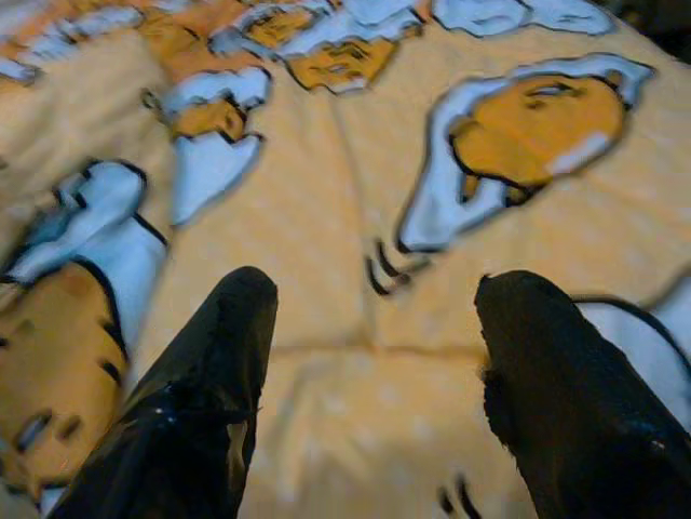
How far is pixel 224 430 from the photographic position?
0.208ft

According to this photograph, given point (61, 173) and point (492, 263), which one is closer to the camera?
point (492, 263)

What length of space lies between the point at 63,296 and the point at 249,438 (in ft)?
0.84

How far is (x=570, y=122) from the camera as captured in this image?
12.44 inches

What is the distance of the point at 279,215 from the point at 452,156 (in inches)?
5.30

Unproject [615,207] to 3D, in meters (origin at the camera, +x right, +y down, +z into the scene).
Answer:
(0.164, -0.030, 0.262)

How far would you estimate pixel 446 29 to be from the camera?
0.47 metres

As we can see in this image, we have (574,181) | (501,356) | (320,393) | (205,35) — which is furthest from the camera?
(205,35)

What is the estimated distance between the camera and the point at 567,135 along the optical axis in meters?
0.31

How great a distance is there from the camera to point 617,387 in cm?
6.2

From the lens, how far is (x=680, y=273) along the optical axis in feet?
0.76

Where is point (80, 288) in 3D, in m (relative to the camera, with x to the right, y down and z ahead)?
(-0.166, 0.020, 0.274)

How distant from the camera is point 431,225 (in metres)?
0.28

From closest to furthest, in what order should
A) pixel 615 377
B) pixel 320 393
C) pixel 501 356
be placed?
pixel 615 377, pixel 501 356, pixel 320 393

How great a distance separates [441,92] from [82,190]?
303 millimetres

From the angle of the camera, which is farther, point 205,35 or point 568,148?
point 205,35

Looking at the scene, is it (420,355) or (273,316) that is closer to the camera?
(273,316)

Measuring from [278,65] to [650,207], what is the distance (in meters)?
0.39

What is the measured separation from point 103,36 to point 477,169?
740 mm

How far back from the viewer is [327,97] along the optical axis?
0.41 metres

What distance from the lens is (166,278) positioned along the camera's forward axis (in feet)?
0.97

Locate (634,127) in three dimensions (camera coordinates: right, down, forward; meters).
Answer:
(0.202, -0.090, 0.302)

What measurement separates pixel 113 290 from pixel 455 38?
405 millimetres
